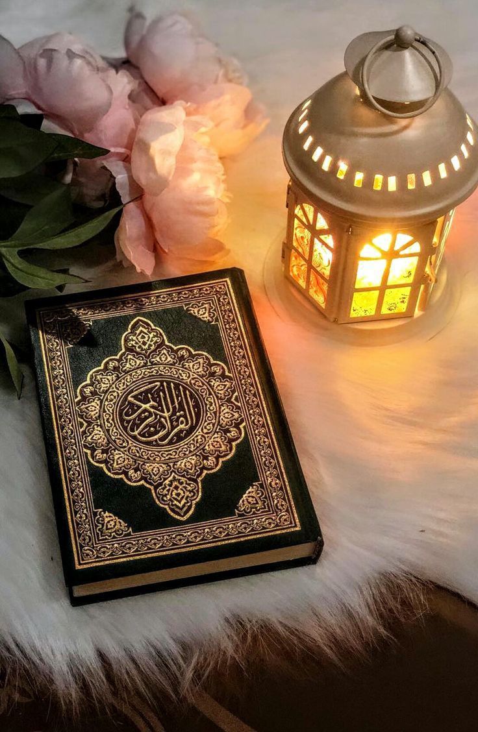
Question: To pick up the gold embossed book cover located at (x=167, y=439), how wide is it across?
[A] 74 mm
[B] 36 mm
[C] 152 mm
[D] 17 mm
Answer: C

Question: check: width of the lantern handle ring < 25 mm?
[A] Yes
[B] No
Answer: B

Question: Work out how long the pink peony flower located at (x=171, y=187) is.
[A] 25 mm
[B] 112 mm
[C] 53 mm
Answer: B

Question: length the lantern base please
[A] 126 mm
[B] 62 mm
[C] 253 mm
Answer: A

Question: In this image, which is closer: the lantern base or the lantern handle ring?
[A] the lantern handle ring
[B] the lantern base
Answer: A

Question: Give the 3D distance separating the pink peony flower located at (x=171, y=187) and the lantern base located at (x=363, y=329).
[A] 87 mm
[B] 309 mm
[C] 164 mm
[D] 46 mm
Answer: C

